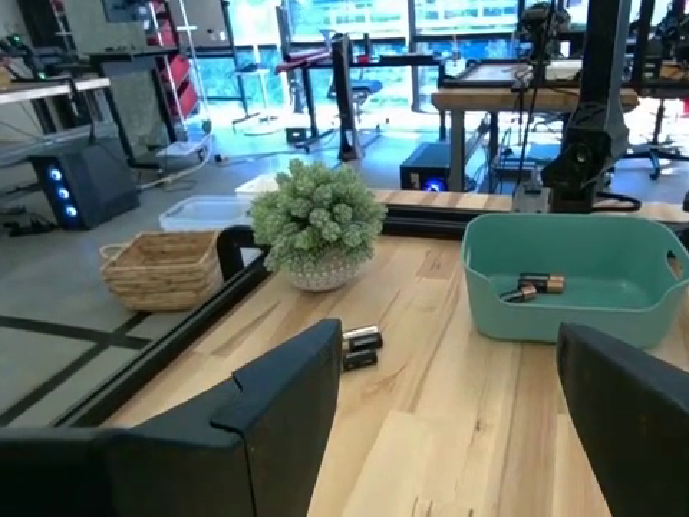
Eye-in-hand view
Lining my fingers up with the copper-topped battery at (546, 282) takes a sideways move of 137mm right.
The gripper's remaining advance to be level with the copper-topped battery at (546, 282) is 382mm.
